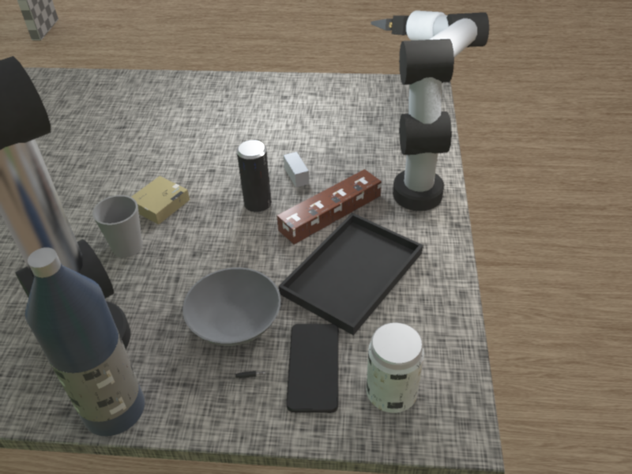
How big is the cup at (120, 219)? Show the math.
Real size ≈ 10.7 cm
Endpoints: (108, 197), (138, 251)
Size in the image = √((138 - 108)² + (251 - 197)²) = 62 px
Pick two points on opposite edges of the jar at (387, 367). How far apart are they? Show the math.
Real size ≈ 7.0 cm
Endpoints: (367, 366), (421, 369)
Size in the image = √((421 - 367)² + (369 - 366)²) = 54 px
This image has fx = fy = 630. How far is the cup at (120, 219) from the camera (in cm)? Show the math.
Distance from the camera = focal length · real size / size in the image = 630 · 10.7 / 62 = 108.7 cm
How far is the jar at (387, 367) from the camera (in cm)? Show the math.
Distance from the camera = focal length · real size / size in the image = 630 · 7.0 / 54 = 81.7 cm
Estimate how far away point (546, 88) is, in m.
3.013
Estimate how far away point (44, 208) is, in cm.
76.0
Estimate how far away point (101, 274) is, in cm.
86.7
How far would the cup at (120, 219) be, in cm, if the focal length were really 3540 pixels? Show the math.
Distance from the camera = focal length · real size / size in the image = 3540 · 10.7 / 62 = 610.9 cm
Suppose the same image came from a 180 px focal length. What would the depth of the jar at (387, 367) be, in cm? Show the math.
Distance from the camera = focal length · real size / size in the image = 180 · 7.0 / 54 = 23.3 cm
